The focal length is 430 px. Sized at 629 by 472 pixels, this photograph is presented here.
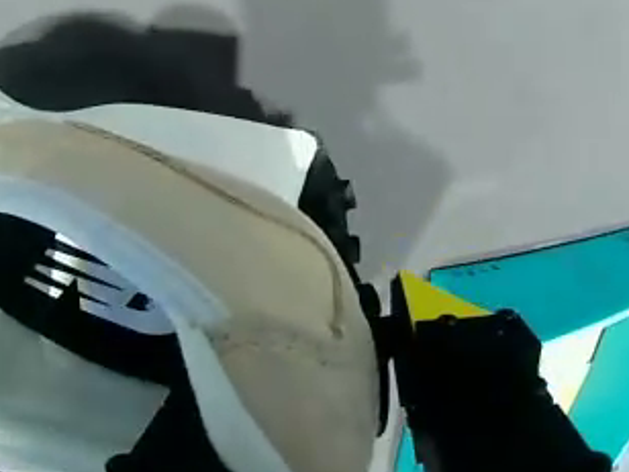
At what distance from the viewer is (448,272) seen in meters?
0.40

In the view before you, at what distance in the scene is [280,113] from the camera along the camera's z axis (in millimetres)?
322

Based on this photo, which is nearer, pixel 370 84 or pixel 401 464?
pixel 370 84

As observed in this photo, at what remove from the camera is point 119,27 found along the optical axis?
274mm

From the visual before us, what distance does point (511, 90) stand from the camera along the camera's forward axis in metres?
0.34

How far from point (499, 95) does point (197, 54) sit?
25.8cm

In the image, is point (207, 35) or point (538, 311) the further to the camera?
point (538, 311)

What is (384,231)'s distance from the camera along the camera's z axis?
1.247 ft

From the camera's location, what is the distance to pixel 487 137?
35.7 centimetres

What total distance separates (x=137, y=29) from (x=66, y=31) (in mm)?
62

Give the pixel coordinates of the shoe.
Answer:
[66, 321]

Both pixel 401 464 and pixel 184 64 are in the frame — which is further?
pixel 401 464

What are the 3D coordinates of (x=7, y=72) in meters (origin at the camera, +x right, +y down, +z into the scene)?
(-0.257, -0.111, 0.272)

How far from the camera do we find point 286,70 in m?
0.31

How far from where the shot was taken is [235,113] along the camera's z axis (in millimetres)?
317

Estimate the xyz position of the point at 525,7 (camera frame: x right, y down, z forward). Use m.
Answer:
(0.188, -0.194, 0.310)

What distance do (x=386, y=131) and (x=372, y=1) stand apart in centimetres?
10.6

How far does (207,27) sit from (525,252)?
1.223ft
